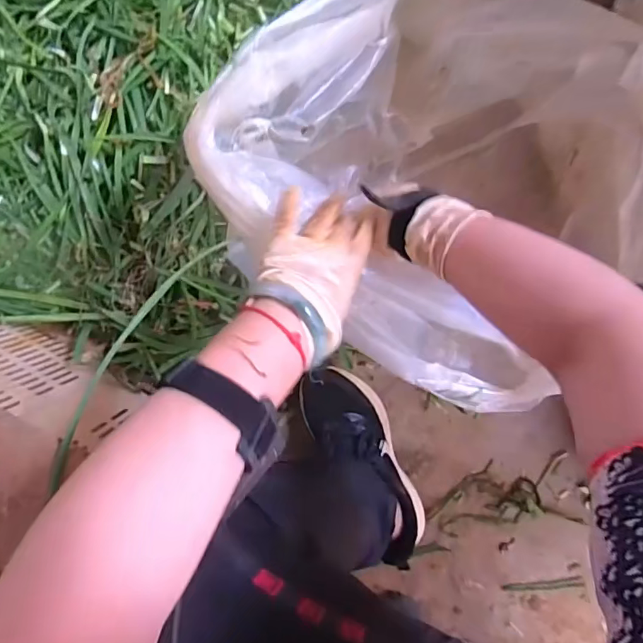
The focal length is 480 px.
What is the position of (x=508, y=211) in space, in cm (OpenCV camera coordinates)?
(25.1, -15.1, 66.7)

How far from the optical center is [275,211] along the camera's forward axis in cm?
38.9

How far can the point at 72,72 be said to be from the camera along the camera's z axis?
0.563 m

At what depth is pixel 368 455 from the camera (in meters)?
0.616

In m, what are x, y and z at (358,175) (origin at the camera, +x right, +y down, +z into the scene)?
(0.049, -0.202, 0.656)

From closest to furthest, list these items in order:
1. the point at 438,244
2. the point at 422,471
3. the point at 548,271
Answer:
the point at 548,271 → the point at 438,244 → the point at 422,471

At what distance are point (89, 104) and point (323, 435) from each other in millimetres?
518

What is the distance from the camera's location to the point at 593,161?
547 mm

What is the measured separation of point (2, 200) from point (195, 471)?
0.577 m

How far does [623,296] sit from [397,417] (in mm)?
444

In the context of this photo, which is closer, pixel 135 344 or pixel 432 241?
pixel 432 241

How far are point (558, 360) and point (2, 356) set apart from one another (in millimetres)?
586

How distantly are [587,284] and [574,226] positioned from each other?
1.113ft

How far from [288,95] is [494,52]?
228mm

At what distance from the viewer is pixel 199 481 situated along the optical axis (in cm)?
23.7

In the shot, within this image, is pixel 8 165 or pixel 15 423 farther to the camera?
pixel 8 165

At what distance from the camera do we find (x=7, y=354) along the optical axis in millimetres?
570

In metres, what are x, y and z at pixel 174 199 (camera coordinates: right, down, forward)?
(-0.192, -0.160, 0.602)

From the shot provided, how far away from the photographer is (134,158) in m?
0.591

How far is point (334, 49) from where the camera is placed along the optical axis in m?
0.460

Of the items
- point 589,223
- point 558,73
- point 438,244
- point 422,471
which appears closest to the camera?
point 438,244

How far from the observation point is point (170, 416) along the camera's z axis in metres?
0.243

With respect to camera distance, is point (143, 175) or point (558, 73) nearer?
point (558, 73)
